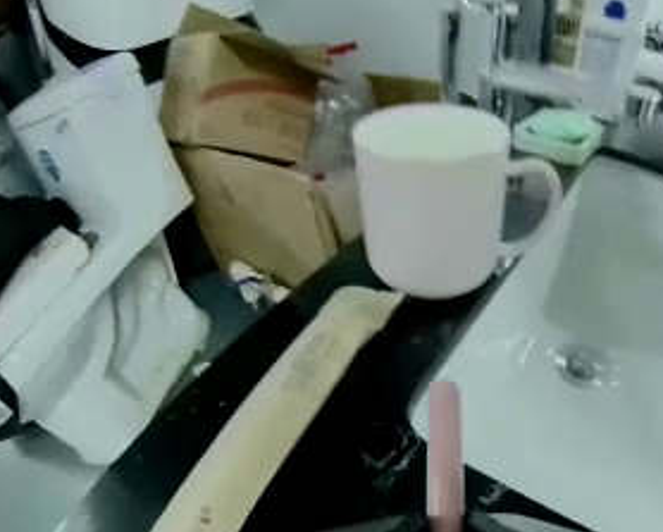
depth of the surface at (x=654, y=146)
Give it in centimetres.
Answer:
36.3 centimetres
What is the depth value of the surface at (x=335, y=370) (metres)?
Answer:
0.179 metres
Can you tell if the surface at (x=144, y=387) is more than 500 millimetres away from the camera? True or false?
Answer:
true
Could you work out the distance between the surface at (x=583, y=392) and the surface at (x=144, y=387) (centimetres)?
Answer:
97.0 centimetres
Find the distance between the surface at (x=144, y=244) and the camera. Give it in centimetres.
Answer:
74.9 centimetres
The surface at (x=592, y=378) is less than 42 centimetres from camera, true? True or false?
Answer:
true
